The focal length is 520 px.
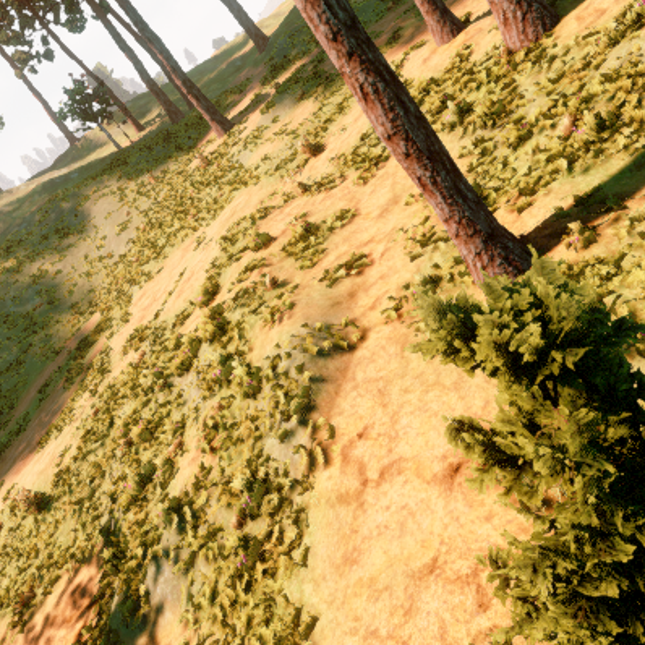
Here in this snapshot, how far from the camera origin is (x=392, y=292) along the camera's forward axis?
9.24 m

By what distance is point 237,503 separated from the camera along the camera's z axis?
28.1 ft

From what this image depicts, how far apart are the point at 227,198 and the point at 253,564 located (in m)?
15.3

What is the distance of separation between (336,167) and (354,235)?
464 cm

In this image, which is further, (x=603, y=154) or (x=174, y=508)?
(x=174, y=508)

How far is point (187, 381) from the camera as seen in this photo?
12.1 metres

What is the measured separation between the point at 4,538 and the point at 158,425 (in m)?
6.67

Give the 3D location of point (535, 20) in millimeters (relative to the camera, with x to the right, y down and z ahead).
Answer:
(4429, -6324, 10350)

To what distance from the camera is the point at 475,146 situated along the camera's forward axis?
418 inches

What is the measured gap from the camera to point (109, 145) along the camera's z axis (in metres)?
44.9

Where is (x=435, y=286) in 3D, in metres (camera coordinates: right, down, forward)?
(1.81, -0.65, 8.60)

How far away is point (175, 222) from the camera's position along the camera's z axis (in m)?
22.3

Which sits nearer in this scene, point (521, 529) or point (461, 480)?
point (521, 529)

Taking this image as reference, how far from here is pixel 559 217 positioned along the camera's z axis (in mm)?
7542

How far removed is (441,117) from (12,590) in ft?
49.8

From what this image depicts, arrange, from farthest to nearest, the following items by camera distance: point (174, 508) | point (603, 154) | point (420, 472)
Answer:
point (174, 508)
point (603, 154)
point (420, 472)

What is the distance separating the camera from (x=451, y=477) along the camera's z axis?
6191 millimetres

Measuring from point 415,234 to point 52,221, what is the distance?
96.8 feet

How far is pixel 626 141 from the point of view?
7.42 m

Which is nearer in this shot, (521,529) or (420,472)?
(521,529)

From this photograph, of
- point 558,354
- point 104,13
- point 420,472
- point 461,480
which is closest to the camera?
point 558,354

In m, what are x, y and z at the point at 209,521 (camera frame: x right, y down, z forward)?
(-1.86, 3.13, 8.80)

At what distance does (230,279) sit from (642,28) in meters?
9.99
